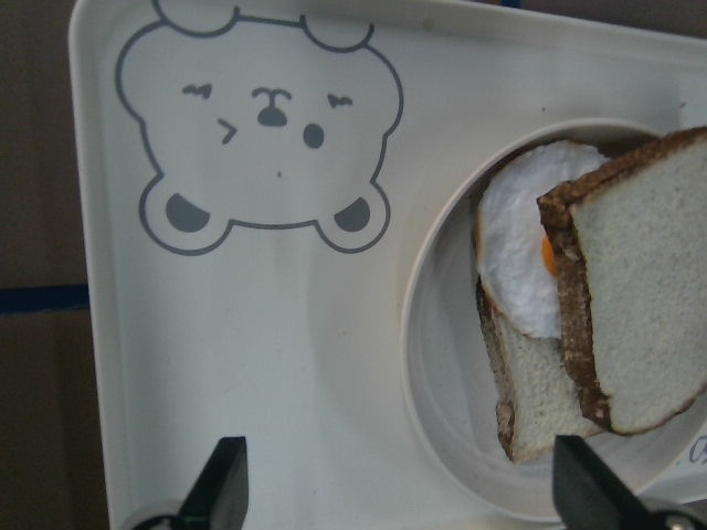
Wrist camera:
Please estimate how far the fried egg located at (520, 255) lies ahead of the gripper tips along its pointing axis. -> 7.1 cm in the pointing direction.
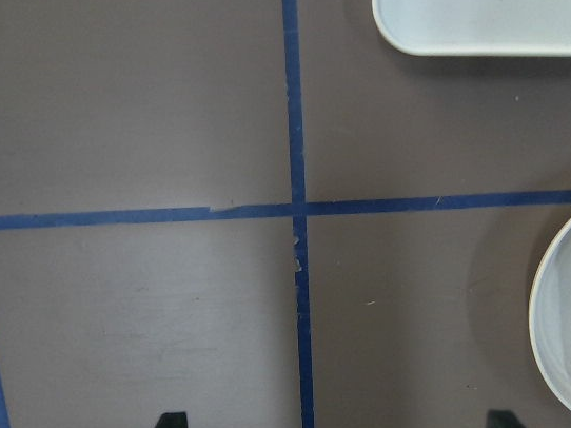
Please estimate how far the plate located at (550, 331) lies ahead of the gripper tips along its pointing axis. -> 20.6 cm in the pointing direction.
